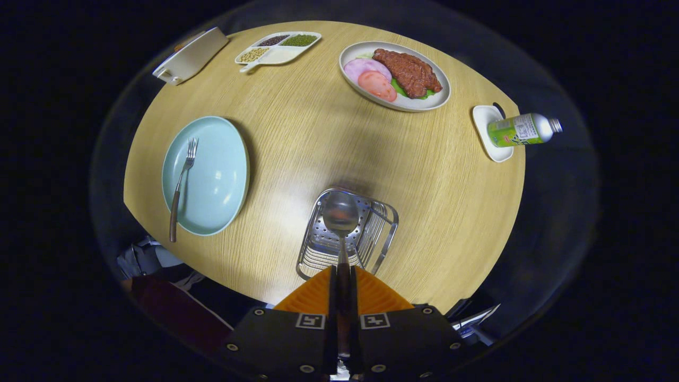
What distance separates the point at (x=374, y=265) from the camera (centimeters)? 25.5 centimeters, roughly.
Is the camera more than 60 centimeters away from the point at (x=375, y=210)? No.
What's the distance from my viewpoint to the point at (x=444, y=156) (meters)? Maybe 0.252 meters.
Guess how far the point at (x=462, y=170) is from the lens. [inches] Roughly 10.1 inches from the viewpoint.
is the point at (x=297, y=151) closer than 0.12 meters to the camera No.
